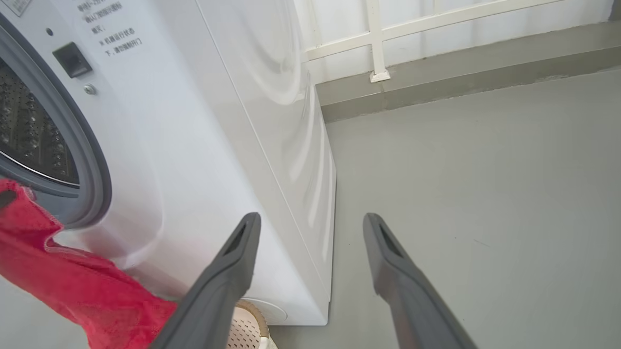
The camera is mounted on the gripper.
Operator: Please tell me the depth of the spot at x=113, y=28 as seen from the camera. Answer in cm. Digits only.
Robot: 15.0
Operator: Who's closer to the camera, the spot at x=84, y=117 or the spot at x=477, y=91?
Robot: spot at x=84, y=117
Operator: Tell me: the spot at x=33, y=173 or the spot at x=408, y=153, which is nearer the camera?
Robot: spot at x=33, y=173
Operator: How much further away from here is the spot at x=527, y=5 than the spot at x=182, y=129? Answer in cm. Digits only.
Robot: 63.7
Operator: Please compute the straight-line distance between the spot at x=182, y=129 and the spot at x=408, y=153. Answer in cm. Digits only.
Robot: 64.0
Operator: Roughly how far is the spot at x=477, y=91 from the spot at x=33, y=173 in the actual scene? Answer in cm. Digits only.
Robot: 113.3
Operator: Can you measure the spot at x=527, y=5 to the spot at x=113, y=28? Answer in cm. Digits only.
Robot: 115.9
